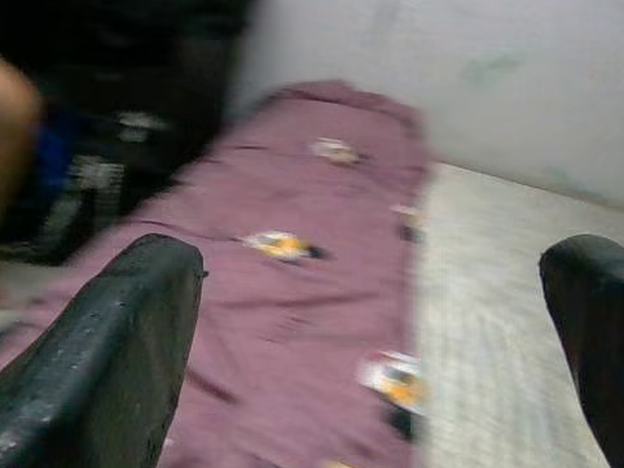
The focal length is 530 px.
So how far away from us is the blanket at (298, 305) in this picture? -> 0.696 m
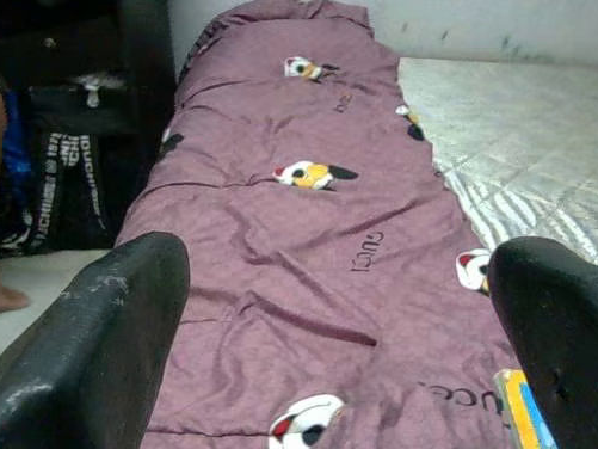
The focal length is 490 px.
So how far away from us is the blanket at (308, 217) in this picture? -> 0.653 m
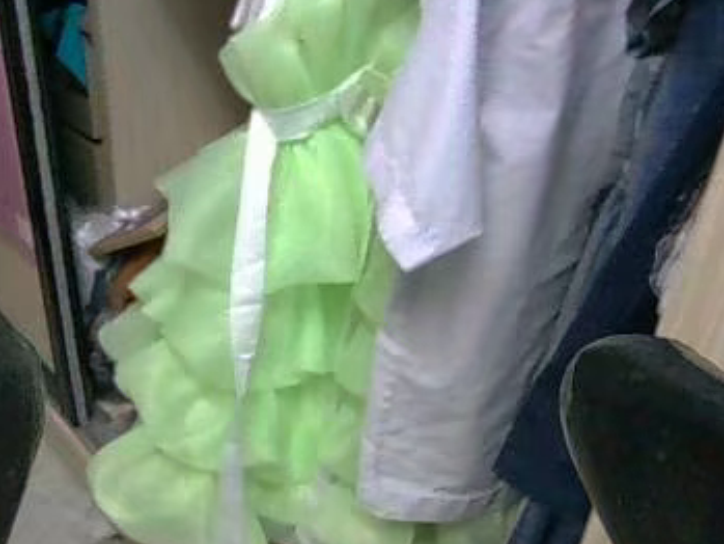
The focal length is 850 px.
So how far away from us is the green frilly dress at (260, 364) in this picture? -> 0.715 m
